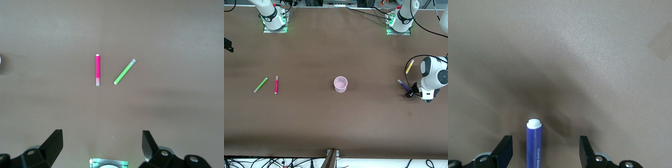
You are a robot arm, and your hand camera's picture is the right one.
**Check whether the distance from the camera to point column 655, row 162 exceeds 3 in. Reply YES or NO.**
YES

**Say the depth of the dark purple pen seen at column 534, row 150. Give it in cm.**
14.9

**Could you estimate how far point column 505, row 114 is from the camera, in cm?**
15.7

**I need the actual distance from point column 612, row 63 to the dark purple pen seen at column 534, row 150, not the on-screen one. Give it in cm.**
11.3

